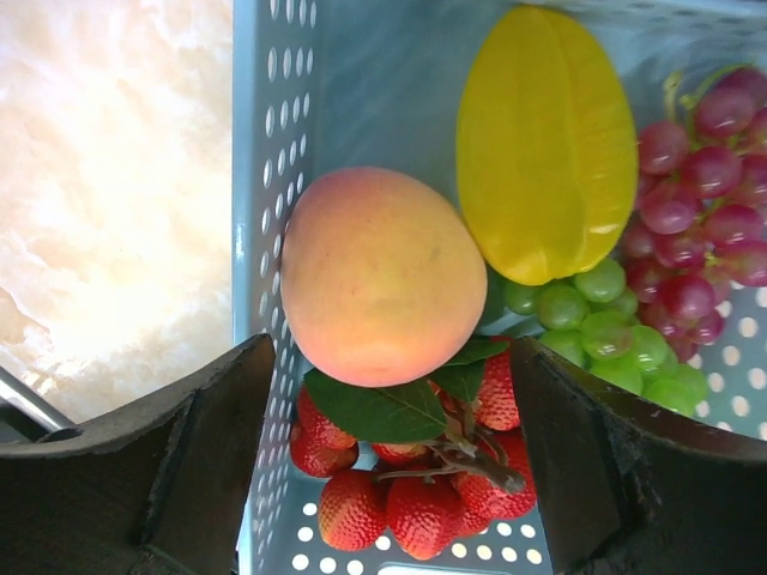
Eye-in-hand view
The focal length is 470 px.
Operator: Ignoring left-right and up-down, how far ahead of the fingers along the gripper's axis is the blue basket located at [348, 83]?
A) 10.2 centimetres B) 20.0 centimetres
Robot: A)
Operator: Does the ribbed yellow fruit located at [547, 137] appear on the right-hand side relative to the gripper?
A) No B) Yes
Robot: B)
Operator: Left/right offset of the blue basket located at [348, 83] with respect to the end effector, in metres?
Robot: 0.019 metres left
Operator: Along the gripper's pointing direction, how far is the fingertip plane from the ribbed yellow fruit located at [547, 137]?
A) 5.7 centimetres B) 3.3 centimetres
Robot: A)
